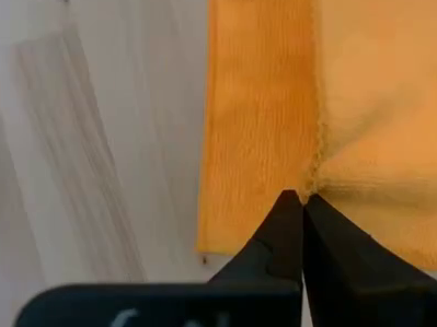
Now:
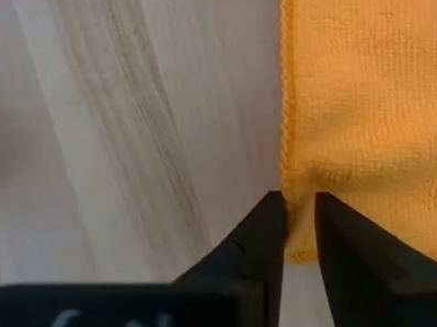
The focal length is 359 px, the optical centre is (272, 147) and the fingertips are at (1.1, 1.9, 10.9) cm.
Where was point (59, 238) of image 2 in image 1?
[13, 262]
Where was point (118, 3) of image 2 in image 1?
[74, 79]
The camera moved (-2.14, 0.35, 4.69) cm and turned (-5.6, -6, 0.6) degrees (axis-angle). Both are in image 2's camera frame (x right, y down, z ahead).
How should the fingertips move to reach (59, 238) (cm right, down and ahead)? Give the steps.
Match in image 1: (13, 262)
Lens distortion: small
With the camera's turn undone = (13, 262) rotated by (5.6, 6, -0.6) degrees = (73, 221)
Disparity in y = 221 - 238 = -17 px
Pixels from centre = 221 - 147 = 74 px
Depth = (focal length * move down - pixels from centre * move ahead) / disparity = (359 * 0.35 - 74 * 4.69) / (-17) = (125.65 - 347.06) / (-17) = -221.41 / (-17) = 13.0 cm
Right of the camera = (x - centre x) * depth / focal length = (59 - 272) * 13.0 / 359 = -7.7 cm
Down from the camera = (y - centre y) * depth / focal length = (238 - 147) * 13.0 / 359 = 3.3 cm
Offset = (right, down, depth) - fingertips = (-7.7, 3.3, 13.0) - (1.1, 1.9, 10.9) = (-8.8, 1.4, 2.1) cm
Between the fingers? no
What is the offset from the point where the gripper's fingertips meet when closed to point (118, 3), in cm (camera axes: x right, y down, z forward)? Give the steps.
Match in image 1: (74, 79)
Lens distortion: small
With the camera's turn undone = (74, 79) rotated by (5.6, 6, -0.6) degrees = (116, 48)
Disparity in y = 48 - 3 = 45 px
Pixels from centre = 48 - 147 = -99 px
Depth = (focal length * move down - pixels from centre * move ahead) / disparity = (359 * 0.35 - (-99) * 4.69) / 45 = (125.65 - (-464.31)) / 45 = 589.96 / 45 = 13.1 cm
Right of the camera = (x - centre x) * depth / focal length = (118 - 272) * 13.1 / 359 = -5.6 cm
Down from the camera = (y - centre y) * depth / focal length = (3 - 147) * 13.1 / 359 = -5.3 cm
Offset = (right, down, depth) - fingertips = (-5.6, -5.3, 13.1) - (1.1, 1.9, 10.9) = (-6.7, -7.2, 2.2) cm
Between the fingers? no
